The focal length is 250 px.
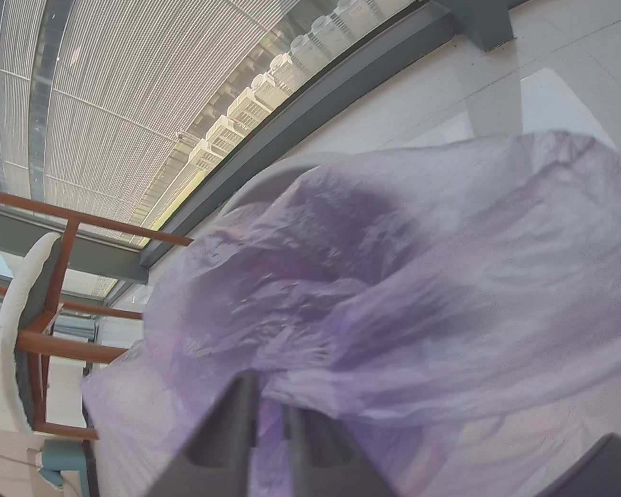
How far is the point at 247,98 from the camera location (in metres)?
0.515

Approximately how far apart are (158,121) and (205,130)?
123 millimetres

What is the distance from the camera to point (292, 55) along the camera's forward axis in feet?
1.423

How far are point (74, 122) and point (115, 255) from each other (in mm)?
718

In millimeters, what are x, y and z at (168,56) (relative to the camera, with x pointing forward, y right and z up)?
(373, -275, 397)

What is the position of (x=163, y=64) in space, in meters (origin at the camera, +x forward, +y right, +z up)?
(0.383, -0.294, 0.391)

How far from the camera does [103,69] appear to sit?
0.344 meters

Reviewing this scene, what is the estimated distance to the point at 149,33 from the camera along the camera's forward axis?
0.315 metres

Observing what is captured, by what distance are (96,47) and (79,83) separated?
0.363ft

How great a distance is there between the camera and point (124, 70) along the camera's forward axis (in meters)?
0.363

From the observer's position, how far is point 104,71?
34.7 centimetres

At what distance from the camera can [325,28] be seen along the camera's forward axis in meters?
0.384

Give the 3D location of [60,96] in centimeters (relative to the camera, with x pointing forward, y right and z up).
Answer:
(35.1, -59.1, 37.9)

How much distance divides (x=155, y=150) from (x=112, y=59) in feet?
0.931

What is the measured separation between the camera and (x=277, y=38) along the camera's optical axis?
0.397 meters

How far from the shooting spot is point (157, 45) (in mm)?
344

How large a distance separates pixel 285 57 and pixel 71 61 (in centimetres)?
48.4
